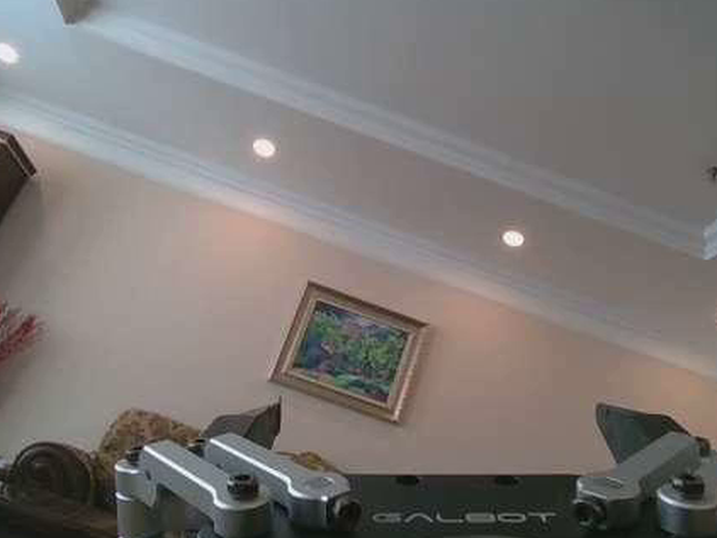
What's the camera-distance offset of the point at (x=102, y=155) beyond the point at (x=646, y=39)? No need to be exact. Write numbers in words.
one hundred eighty-two centimetres
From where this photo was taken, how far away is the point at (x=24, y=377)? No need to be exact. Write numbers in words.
three hundred seventy-three centimetres
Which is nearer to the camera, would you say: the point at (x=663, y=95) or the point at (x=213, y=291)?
the point at (x=663, y=95)
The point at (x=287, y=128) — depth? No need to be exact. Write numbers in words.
three hundred sixty-two centimetres
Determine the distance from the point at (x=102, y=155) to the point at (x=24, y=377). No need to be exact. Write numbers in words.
one hundred forty-two centimetres
